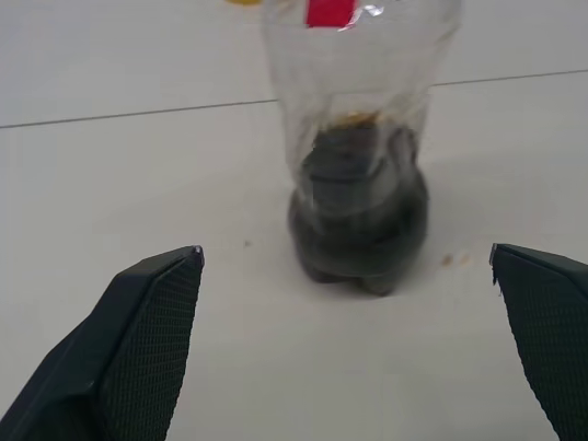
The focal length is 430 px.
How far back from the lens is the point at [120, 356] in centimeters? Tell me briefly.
6 centimetres.
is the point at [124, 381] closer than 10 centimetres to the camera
Yes.
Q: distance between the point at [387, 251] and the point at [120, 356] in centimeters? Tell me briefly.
Looks like 12 centimetres.
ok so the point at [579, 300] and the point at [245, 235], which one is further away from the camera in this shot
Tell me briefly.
The point at [245, 235] is the more distant one.
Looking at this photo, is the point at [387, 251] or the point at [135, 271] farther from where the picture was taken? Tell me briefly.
The point at [387, 251] is the more distant one.
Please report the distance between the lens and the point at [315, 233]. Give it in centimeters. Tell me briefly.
That's 17 centimetres.
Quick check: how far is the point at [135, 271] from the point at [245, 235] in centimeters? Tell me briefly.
Close to 13 centimetres.
